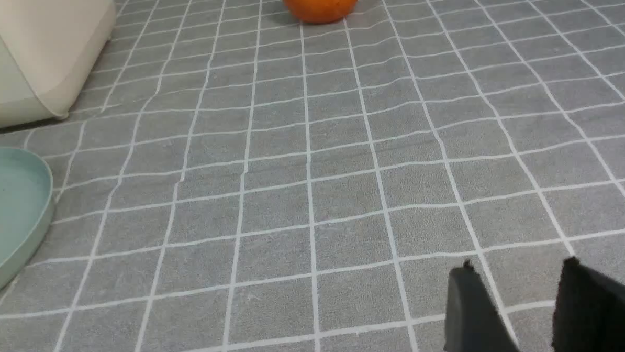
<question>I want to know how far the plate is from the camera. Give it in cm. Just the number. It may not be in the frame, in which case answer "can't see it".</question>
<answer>35.6</answer>
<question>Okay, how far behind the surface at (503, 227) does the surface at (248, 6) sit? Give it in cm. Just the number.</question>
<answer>32.3</answer>
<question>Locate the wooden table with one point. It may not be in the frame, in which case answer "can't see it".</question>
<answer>can't see it</answer>
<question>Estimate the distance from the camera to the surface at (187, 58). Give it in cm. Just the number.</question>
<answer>51.3</answer>
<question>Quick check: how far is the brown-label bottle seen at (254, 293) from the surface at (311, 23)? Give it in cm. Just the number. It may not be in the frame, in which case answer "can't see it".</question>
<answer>can't see it</answer>
